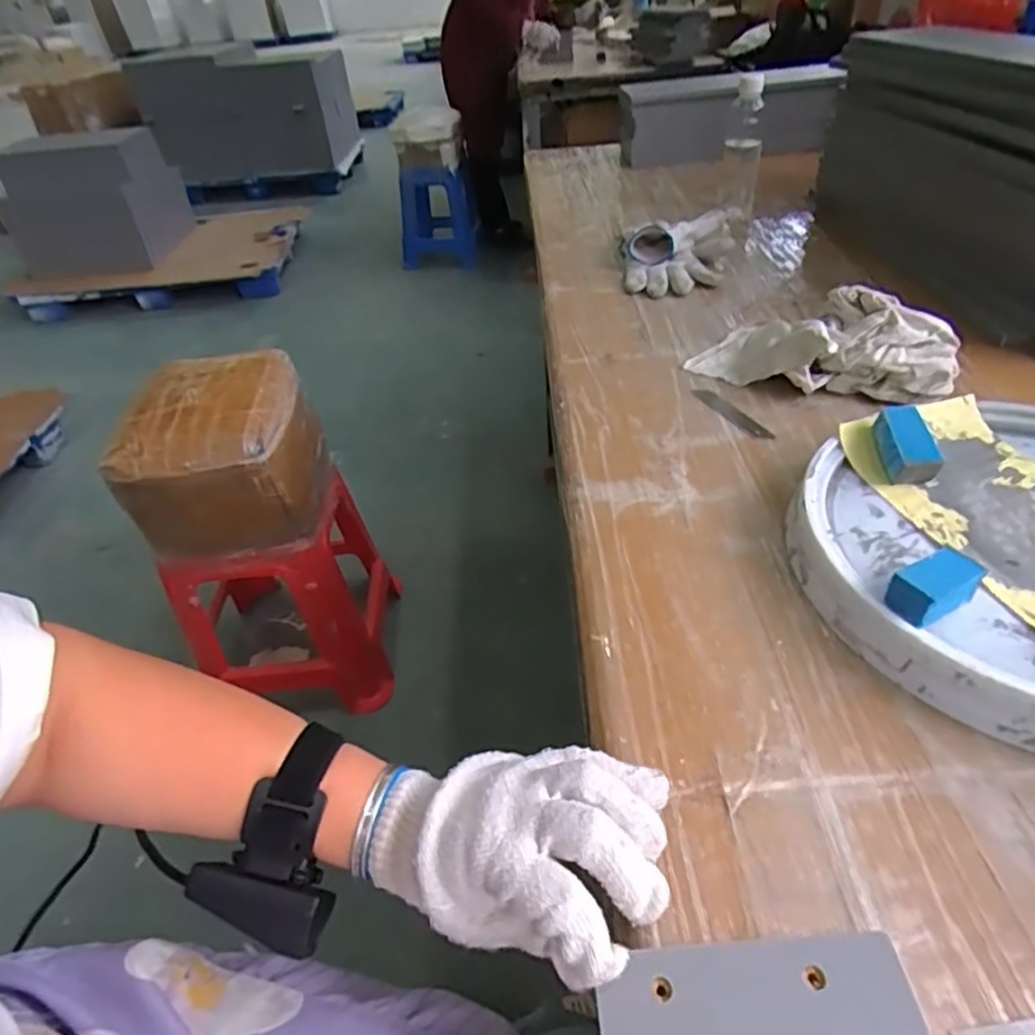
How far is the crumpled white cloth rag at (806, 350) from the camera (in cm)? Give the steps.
Opposite edges: (683, 363), (955, 389)
Actual span ≈ 26.3 cm
Span in the image = sqrt((955 - 683)^2 + (389 - 363)^2) = 273 px
Focal length ≈ 650 px
Distance = focal length * actual span / span in the image = 650 * 26.3 / 273 = 62.6 cm
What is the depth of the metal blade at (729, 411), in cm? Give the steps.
Opposite edges: (696, 389), (768, 439)
Actual span ≈ 8.3 cm
Span in the image = sqrt((768 - 696)^2 + (439 - 389)^2) = 88 px
Distance = focal length * actual span / span in the image = 650 * 8.3 / 88 = 61.3 cm
